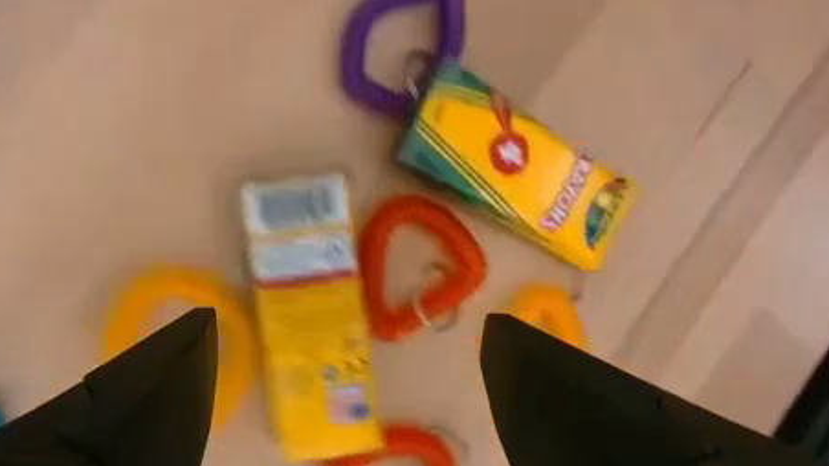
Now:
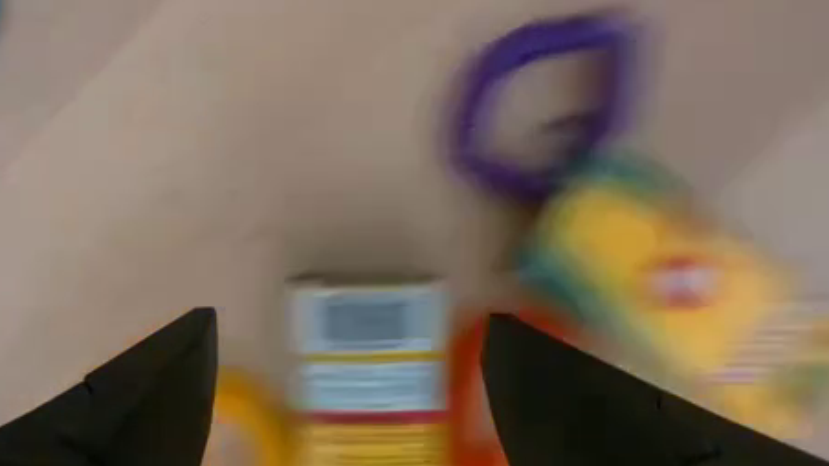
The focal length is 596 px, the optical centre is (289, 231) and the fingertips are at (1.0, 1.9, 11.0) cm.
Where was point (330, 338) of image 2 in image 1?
[266, 222]
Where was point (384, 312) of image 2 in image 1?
[303, 200]
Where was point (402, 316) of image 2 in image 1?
[316, 201]
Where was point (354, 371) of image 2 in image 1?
[287, 245]
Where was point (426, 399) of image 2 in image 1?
[342, 261]
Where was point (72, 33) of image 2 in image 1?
[40, 12]
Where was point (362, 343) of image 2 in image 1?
[289, 224]
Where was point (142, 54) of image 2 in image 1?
[99, 24]
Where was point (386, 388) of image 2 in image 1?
[311, 255]
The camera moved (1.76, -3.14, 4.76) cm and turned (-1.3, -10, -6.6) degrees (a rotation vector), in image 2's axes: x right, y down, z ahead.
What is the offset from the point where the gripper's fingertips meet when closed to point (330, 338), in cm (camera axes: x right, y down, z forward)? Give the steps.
In image 1: (266, 222)
Lens distortion: small
Corrected for the turn = (266, 222) rotated by (1.3, 10, 6.6) degrees = (372, 212)
Shift in y = 212 − 338 = -126 px
Pixels from centre = 212 − 231 = -19 px
Depth = (focal length × move down − pixels from centre × move ahead) ÷ shift = (596 × (-3.14) − (-19) × 4.76) ÷ (-126) = (-1871.44 − (-90.44)) ÷ (-126) = -1781 ÷ (-126) = 14.1 cm
Right of the camera = (x − centre x) × depth ÷ focal length = (330 − 289) × 14.1 ÷ 596 = 1.0 cm
Down from the camera = (y − centre y) × depth ÷ focal length = (338 − 231) × 14.1 ÷ 596 = 2.5 cm
From the fingertips = (right, down, depth) − fingertips = (1.0, 2.5, 14.1) − (1.0, 1.9, 11.0) = (0.0, 0.6, 3.1) cm
If I closed now, would that point be between the fingertips? no
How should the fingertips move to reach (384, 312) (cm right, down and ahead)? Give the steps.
In image 1: (303, 200)
Lens distortion: small
Corrected for the turn = (303, 200) rotated by (1.3, 10, 6.6) degrees = (413, 194)
Shift in y = 194 − 312 = -118 px
Pixels from centre = 194 − 231 = -37 px
Depth = (focal length × move down − pixels from centre × move ahead) ÷ shift = (596 × (-3.14) − (-37) × 4.76) ÷ (-118) = (-1871.44 − (-176.12)) ÷ (-118) = -1695.32 ÷ (-118) = 14.4 cm
Right of the camera = (x − centre x) × depth ÷ focal length = (384 − 289) × 14.4 ÷ 596 = 2.3 cm
Down from the camera = (y − centre y) × depth ÷ focal length = (312 − 231) × 14.4 ÷ 596 = 2.0 cm
From the fingertips = (right, down, depth) − fingertips = (2.3, 2.0, 14.4) − (1.0, 1.9, 11.0) = (1.3, 0.1, 3.4) cm
If I closed now, would that point be between the fingertips? no
